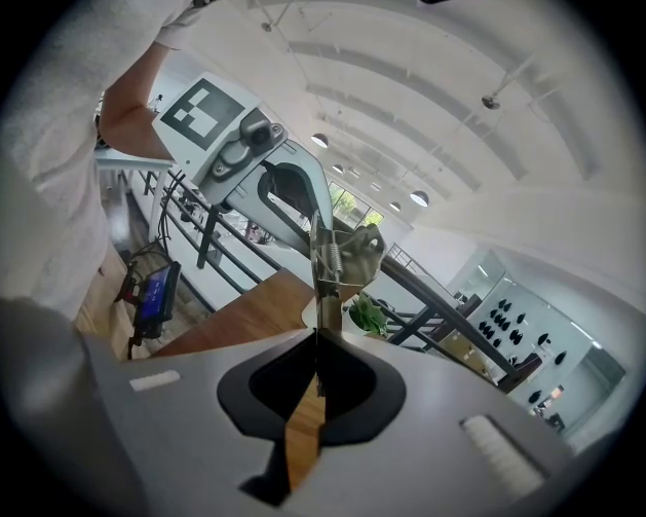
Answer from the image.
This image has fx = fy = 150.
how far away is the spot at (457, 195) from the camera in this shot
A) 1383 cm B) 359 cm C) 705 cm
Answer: B
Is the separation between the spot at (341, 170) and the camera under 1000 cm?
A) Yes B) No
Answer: A
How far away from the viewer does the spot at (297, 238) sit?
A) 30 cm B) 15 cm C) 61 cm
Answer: B
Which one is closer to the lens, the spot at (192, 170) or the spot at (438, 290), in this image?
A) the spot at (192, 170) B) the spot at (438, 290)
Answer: A
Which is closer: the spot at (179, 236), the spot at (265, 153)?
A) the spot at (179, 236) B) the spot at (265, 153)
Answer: B
